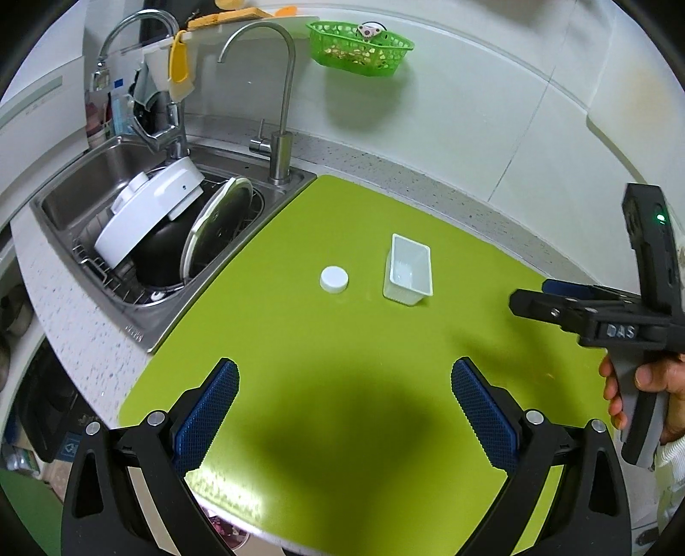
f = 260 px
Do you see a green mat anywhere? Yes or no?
yes

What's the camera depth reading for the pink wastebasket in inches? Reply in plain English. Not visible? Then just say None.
None

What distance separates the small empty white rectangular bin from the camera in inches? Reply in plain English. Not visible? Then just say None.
The small empty white rectangular bin appears at a camera distance of 13.4 inches.

